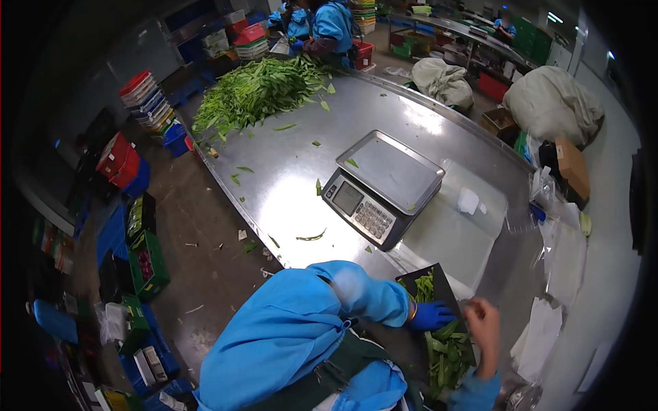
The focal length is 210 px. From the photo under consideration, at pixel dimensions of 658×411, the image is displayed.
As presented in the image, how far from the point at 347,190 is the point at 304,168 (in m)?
0.244

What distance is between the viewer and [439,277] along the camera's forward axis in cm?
50.9

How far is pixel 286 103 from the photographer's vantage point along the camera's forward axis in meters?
1.091

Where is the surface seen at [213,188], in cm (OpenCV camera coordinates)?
(-112.8, -14.1, 189.3)

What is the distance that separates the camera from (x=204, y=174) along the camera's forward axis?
2009mm

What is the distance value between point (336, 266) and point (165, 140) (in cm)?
276.8

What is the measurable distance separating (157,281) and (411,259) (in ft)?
6.259

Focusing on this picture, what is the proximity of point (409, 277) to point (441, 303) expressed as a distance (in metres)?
0.155

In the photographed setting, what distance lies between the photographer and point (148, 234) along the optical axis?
1.505 m

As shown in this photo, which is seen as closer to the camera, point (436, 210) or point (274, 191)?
point (436, 210)

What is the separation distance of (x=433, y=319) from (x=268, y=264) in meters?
1.177

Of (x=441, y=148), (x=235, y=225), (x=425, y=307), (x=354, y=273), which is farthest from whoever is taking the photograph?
(x=235, y=225)

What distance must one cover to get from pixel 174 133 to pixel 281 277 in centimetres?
284.0

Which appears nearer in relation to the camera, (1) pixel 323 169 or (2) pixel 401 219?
(2) pixel 401 219

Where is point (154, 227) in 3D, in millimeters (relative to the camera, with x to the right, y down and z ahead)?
(-1847, 266, 1695)

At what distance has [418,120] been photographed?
3.004ft

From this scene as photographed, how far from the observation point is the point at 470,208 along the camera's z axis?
2.084ft

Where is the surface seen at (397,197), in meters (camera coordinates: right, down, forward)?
(0.220, -0.017, 0.622)

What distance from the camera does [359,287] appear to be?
34.8 centimetres

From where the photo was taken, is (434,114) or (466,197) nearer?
(466,197)

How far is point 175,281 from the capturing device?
4.515 ft

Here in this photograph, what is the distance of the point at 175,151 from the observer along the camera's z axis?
2143 millimetres

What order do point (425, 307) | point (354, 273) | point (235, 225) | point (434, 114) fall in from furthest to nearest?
point (235, 225), point (434, 114), point (425, 307), point (354, 273)
